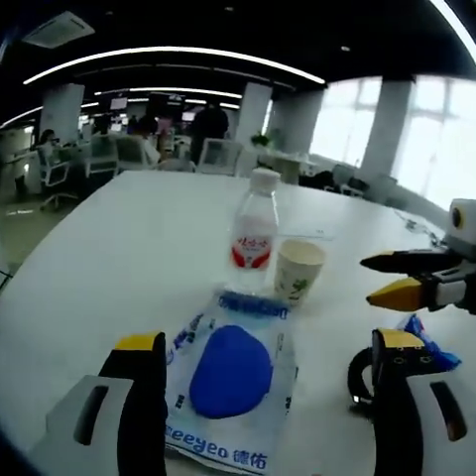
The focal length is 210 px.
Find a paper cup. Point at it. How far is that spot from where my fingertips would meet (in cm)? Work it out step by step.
Where the fingertips would meet: at (258, 325), depth ~ 12.4 cm
Paper cup: at (299, 271), depth ~ 26.5 cm
Forward = object depth - fingertip depth = 26.5 - 12.4 = 14.1 cm
Right of the fingertips ~ 5.0 cm
Down from the fingertips ~ -1.7 cm
Total distance = sqrt(forward**2 + right**2 + down**2) = sqrt(14.1**2 + 5.0**2 + (-1.7)**2) = 15.1 cm
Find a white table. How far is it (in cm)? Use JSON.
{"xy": [103, 248], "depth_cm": 30.7}
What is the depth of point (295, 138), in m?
4.750
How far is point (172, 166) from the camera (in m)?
2.169
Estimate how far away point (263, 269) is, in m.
0.260
